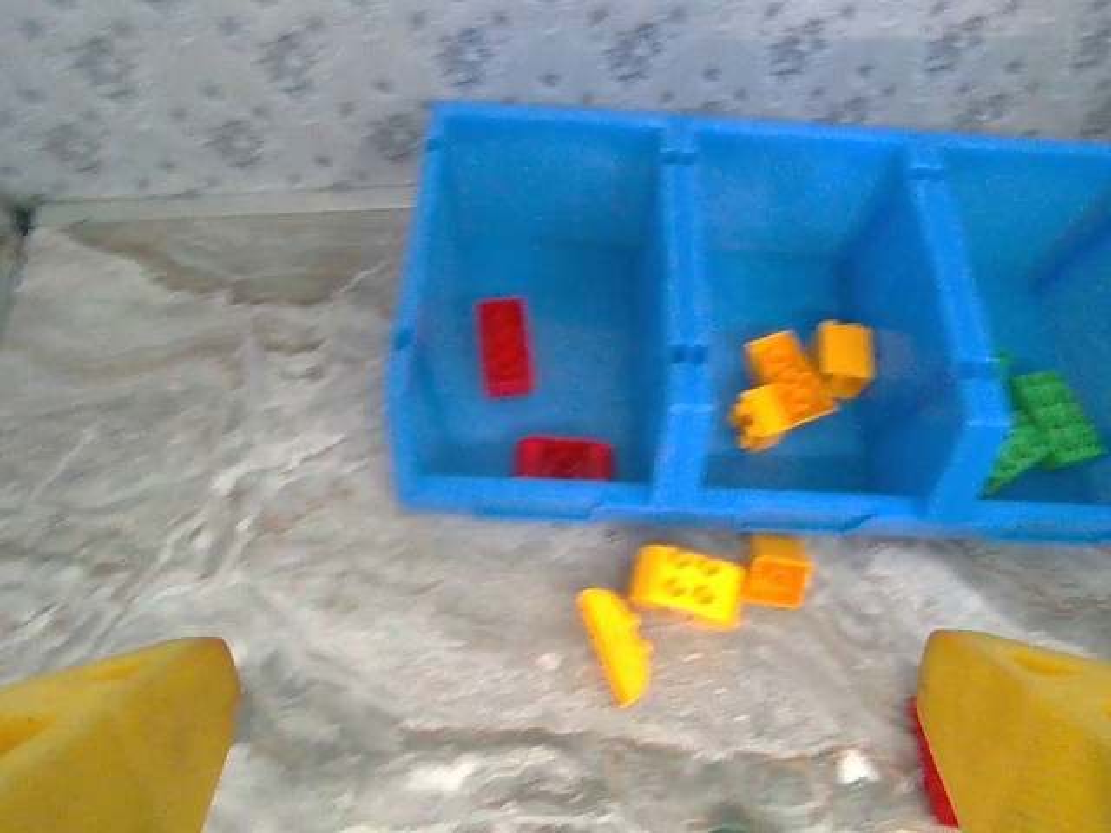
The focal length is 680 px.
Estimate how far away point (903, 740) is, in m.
0.380
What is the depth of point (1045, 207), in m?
0.462
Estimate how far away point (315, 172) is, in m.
0.532
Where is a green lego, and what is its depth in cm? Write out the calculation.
Pixel: (1044, 394)
Edges: (1037, 371), (1076, 462)
Apparent size = √((1076 − 1037)² + (462 − 371)²) = 99 px
Physical size ≈ 6.5 cm
Distance = focal length × physical size / apparent size = 680 × 6.5 / 99 = 44.6 cm
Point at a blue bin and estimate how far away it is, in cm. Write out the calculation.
Pixel: (662, 242)
Edges: (745, 528), (765, 124)
Apparent size = √((765 − 745)² + (528 − 124)²) = 404 px
Physical size ≈ 24.7 cm
Distance = focal length × physical size / apparent size = 680 × 24.7 / 404 = 41.6 cm
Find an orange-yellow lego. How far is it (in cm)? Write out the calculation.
Pixel: (696, 585)
Edges: (633, 571), (740, 600)
Apparent size = √((740 − 633)² + (600 − 571)²) = 111 px
Physical size ≈ 6.1 cm
Distance = focal length × physical size / apparent size = 680 × 6.1 / 111 = 37.4 cm
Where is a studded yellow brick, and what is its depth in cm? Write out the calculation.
Pixel: (842, 347)
Edges: (842, 323), (842, 398)
Apparent size = 398 − 323 = 75 px
Physical size ≈ 5.0 cm
Distance = focal length × physical size / apparent size = 680 × 5.0 / 75 = 45.3 cm
